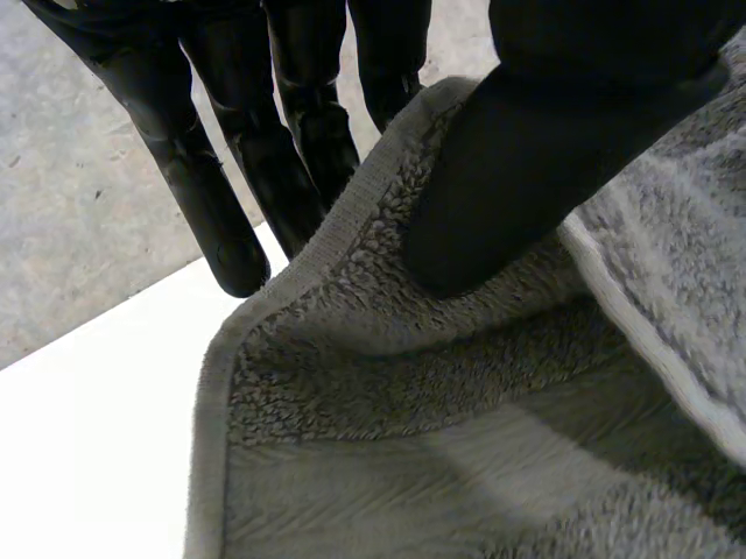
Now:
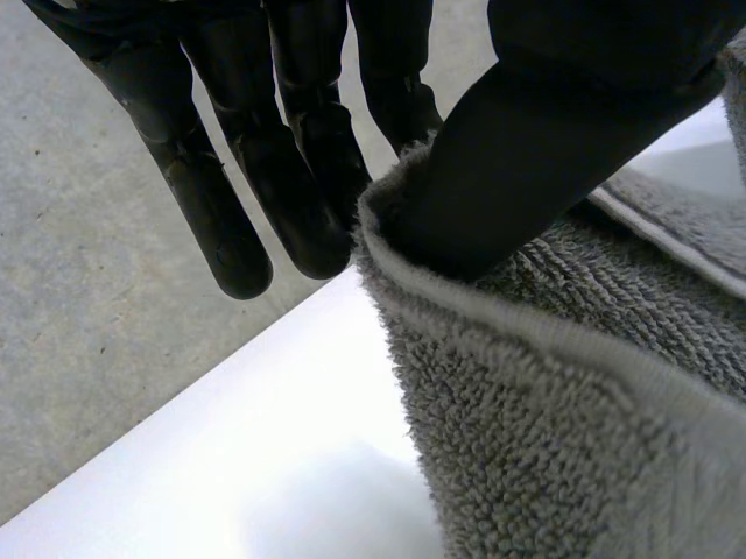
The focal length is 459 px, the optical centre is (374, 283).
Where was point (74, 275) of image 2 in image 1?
[63, 90]
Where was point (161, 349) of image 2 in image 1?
[169, 206]
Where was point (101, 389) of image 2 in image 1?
[94, 243]
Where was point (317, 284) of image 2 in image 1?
hidden
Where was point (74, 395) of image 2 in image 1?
[59, 244]
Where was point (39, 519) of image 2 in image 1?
[8, 381]
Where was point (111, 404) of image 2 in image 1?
[105, 264]
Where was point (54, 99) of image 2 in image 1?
out of view
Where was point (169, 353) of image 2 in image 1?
[179, 212]
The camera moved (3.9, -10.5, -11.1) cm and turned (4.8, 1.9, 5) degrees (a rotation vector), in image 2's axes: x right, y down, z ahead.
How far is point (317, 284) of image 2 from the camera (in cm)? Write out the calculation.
Same point in image 1: hidden, so can't triangulate
Estimated depth: about 68.5 cm
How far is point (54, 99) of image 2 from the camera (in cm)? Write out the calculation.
Same point in image 1: out of view, so can't triangulate
Estimated depth: about 49.7 cm
